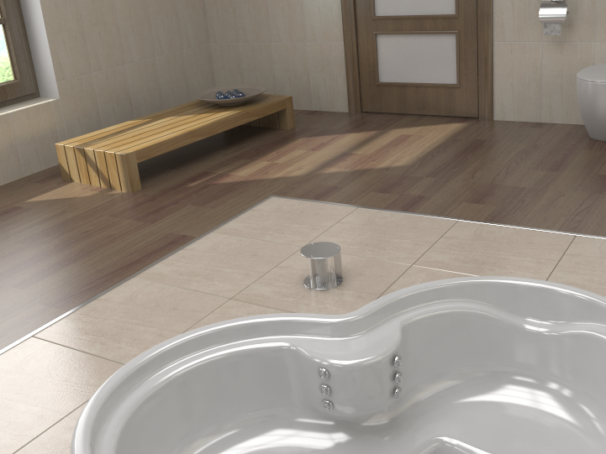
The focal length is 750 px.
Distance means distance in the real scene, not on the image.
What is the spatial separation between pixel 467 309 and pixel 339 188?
4.31 feet

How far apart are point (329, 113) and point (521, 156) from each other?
5.69 ft

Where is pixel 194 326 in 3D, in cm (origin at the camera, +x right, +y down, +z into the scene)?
(-37, 34, 259)

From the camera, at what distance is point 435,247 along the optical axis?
9.88 feet

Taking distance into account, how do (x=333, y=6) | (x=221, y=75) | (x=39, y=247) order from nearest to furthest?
(x=39, y=247) < (x=333, y=6) < (x=221, y=75)

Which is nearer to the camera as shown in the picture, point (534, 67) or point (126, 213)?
point (126, 213)

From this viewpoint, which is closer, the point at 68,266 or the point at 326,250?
the point at 326,250

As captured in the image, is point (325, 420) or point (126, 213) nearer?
point (325, 420)

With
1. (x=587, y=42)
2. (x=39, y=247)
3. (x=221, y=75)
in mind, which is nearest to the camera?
(x=39, y=247)

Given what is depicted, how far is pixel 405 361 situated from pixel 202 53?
3.79 meters

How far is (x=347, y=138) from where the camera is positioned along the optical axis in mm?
4686

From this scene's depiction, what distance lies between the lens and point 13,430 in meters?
2.12

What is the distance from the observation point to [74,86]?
476 centimetres

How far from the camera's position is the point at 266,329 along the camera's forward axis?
255 cm

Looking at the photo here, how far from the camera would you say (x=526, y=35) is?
4.48m

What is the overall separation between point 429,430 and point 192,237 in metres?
1.38

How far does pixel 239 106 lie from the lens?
4844mm

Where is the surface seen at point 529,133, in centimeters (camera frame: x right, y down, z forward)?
(136, -57, 444)

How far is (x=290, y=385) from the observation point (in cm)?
257

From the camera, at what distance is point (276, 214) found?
354cm

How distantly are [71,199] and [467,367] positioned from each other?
2366 millimetres

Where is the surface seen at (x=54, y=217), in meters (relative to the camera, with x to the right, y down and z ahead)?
(-1.26, -0.05, 3.78)

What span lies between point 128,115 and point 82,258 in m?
2.16
